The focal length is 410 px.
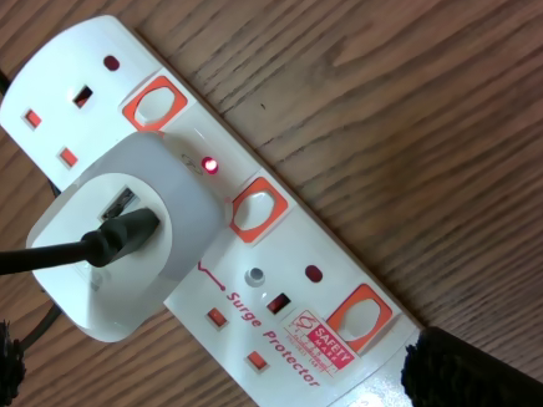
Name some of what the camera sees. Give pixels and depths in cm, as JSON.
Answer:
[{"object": "white adapter", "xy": [90, 301], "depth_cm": 12.1}, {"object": "socket", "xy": [254, 237], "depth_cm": 14.7}]

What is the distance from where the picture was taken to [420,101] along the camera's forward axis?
16.1cm

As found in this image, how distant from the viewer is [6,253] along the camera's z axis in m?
0.074

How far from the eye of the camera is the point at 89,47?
0.145m

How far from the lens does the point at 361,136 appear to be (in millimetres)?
165

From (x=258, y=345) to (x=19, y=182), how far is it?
0.136m

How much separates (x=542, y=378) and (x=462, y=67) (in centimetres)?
12.4

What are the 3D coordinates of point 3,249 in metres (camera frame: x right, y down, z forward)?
(-0.134, 0.023, 0.187)

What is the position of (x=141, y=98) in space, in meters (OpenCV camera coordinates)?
(-0.048, -0.039, 0.145)

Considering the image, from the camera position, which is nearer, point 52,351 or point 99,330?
point 99,330

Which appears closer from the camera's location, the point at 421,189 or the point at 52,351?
the point at 421,189

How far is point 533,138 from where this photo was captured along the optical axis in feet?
0.524

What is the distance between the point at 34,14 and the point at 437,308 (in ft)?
0.708

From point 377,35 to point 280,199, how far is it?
0.074m

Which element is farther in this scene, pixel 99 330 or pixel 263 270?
pixel 263 270

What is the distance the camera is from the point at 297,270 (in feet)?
0.485

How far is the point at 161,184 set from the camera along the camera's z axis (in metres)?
0.115

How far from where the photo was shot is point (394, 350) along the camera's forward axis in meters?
0.149
